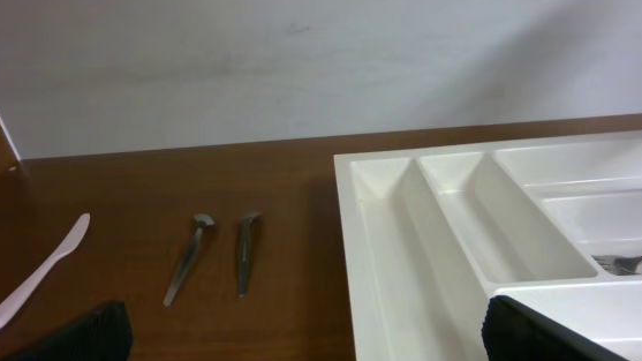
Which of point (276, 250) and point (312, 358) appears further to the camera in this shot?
point (276, 250)

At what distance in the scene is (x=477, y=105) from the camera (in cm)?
60.7

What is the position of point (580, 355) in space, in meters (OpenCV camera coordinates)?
(0.045, 0.030, 0.065)

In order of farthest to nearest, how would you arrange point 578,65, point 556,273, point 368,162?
point 578,65, point 368,162, point 556,273

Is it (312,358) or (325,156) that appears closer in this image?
(312,358)

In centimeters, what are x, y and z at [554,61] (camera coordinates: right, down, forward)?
(35.5, -18.0, 57.6)

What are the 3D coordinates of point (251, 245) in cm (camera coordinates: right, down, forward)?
(-7.2, 6.7, 38.7)

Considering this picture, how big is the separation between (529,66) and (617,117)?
0.173 m

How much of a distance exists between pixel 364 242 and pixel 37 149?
2.074 ft

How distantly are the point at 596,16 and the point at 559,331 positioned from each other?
64.8cm

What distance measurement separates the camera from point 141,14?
1.770ft

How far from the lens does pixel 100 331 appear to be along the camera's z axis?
0.265ft

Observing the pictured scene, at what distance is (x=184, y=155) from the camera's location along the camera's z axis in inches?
23.66

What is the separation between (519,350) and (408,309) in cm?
23.2

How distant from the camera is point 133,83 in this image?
58.3 centimetres

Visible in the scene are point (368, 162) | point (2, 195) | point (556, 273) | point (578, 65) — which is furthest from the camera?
point (578, 65)

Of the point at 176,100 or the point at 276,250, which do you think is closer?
the point at 276,250

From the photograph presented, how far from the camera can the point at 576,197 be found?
0.339 m

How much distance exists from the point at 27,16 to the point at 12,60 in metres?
0.077

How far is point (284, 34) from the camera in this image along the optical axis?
0.554 m

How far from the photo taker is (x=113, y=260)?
0.380m

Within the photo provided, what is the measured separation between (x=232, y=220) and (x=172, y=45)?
30.8 cm

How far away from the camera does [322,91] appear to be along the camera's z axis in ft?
1.948
